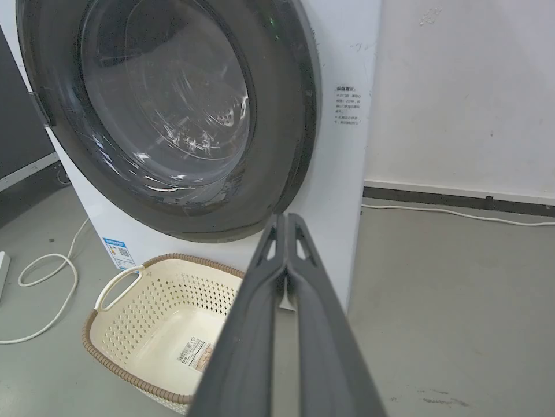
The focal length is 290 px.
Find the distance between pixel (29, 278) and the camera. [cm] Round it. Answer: about 81 centimetres
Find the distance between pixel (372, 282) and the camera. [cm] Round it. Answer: about 72 centimetres
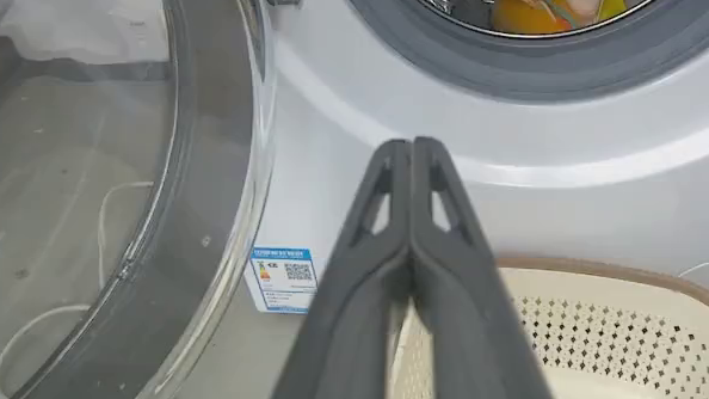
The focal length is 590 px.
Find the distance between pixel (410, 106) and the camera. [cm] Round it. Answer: about 50 centimetres
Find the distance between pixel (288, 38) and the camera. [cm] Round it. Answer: about 47 centimetres
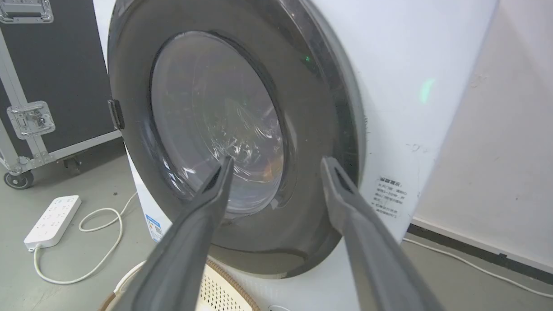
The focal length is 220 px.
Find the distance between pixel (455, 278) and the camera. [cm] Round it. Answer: about 68 centimetres
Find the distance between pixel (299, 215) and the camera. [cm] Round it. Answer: about 27 centimetres
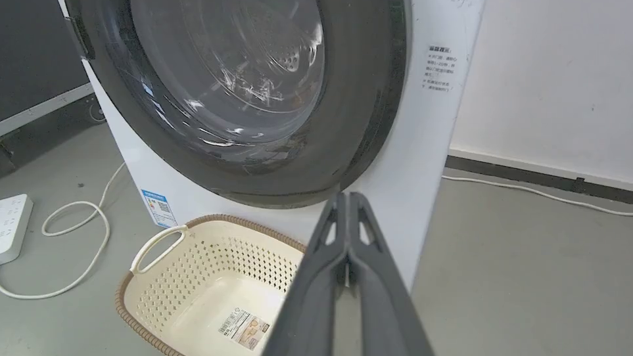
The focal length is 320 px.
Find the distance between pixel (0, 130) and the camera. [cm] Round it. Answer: about 97 centimetres
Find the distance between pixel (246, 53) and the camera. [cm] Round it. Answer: about 47 centimetres
